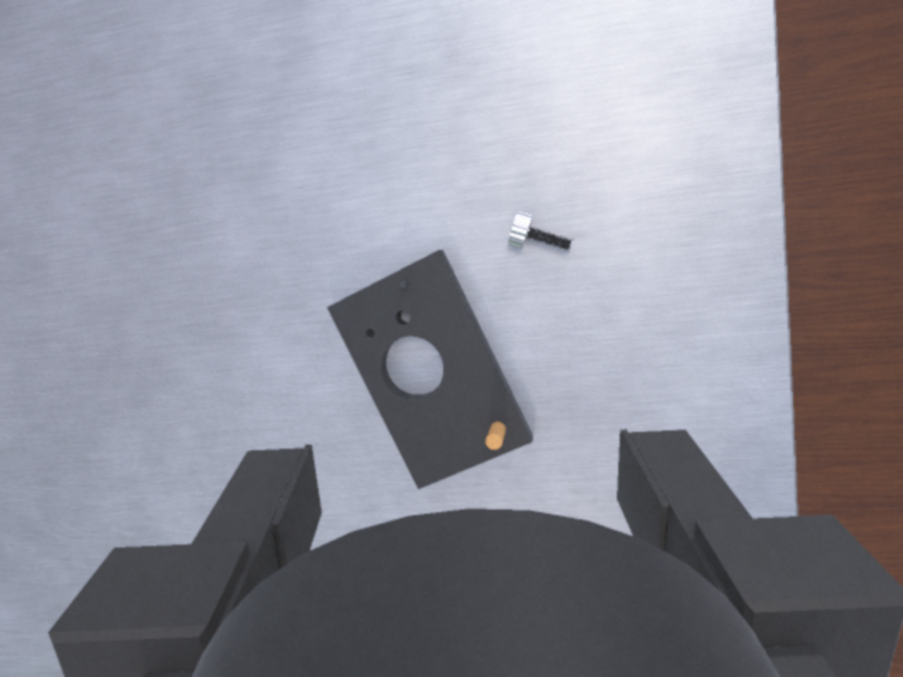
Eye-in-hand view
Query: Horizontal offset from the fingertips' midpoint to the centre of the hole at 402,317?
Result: 3.5in.
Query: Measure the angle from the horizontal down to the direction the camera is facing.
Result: 77°.
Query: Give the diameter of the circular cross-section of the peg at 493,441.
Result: 0.4in.
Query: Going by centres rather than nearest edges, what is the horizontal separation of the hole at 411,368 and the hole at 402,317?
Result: 1.5in.
